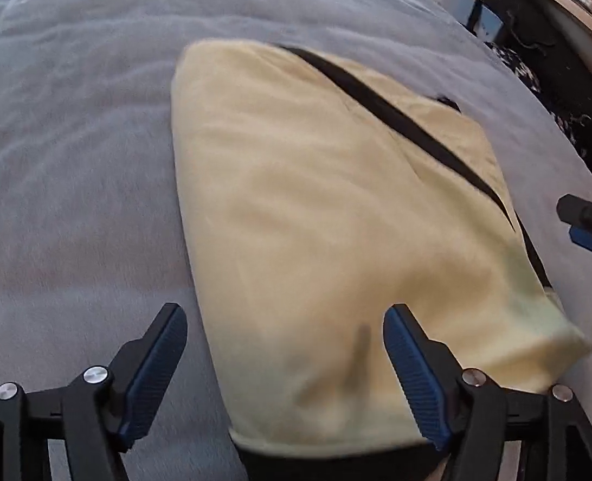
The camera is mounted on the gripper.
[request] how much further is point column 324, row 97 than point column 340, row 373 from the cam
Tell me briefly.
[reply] Looks like 3.5 in.
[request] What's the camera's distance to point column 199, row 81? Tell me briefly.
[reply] 7.7 in or so.
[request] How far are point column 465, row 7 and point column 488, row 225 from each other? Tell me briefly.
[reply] 45.8 in or so.
